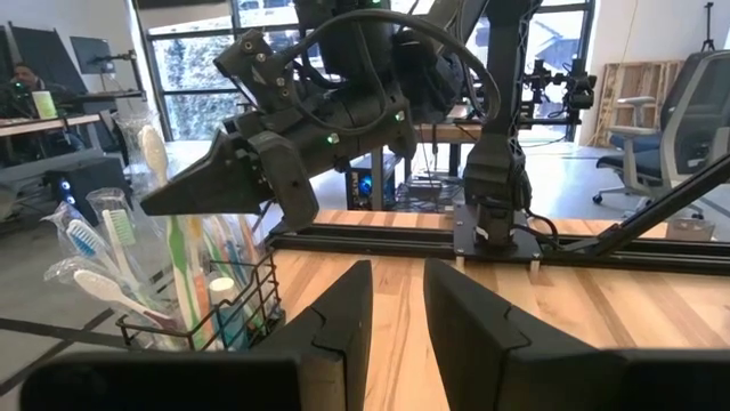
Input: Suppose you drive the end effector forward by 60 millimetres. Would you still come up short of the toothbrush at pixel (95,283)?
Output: Yes
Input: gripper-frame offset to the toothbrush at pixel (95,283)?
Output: It's 20.1 centimetres left, 8.1 centimetres down and 12.5 centimetres forward in the gripper's frame.
